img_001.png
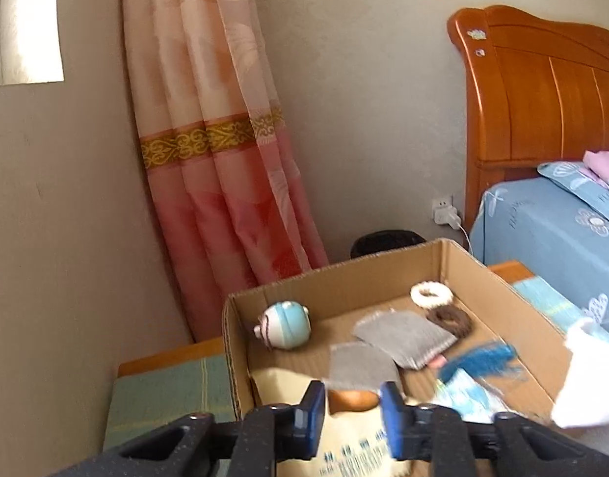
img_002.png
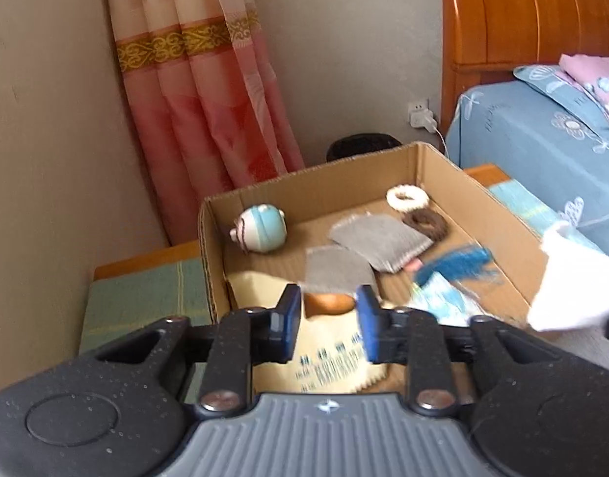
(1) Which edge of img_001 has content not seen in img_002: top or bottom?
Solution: Top
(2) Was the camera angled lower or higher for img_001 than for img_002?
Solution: Higher
